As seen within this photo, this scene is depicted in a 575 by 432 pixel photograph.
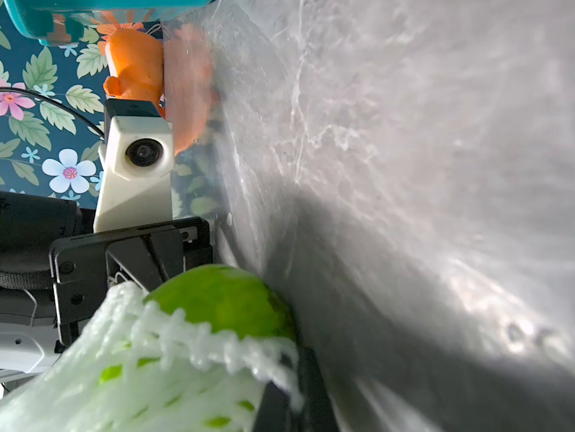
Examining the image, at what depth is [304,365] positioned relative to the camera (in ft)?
0.29

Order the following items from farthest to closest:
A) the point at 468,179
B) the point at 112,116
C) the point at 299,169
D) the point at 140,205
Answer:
the point at 140,205, the point at 112,116, the point at 299,169, the point at 468,179

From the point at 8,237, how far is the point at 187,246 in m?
0.13

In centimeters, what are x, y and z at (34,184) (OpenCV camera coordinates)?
(-51.4, -6.2, 61.4)

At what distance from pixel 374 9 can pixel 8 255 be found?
284mm

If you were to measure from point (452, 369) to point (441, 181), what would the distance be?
36 millimetres

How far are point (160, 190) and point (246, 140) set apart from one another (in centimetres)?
8.8

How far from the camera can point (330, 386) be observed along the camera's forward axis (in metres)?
0.11

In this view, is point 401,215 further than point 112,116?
No

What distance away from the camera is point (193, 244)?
249 mm

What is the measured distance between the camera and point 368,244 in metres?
0.08

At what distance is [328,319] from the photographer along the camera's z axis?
0.340 ft

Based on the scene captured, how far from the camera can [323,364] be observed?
10.9 centimetres

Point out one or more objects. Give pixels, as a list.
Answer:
- foam net (120, 403)

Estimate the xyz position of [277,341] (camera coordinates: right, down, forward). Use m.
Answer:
(-0.003, 0.037, 0.100)

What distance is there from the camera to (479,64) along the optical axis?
5.3 cm

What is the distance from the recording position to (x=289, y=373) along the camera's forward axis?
0.280 ft
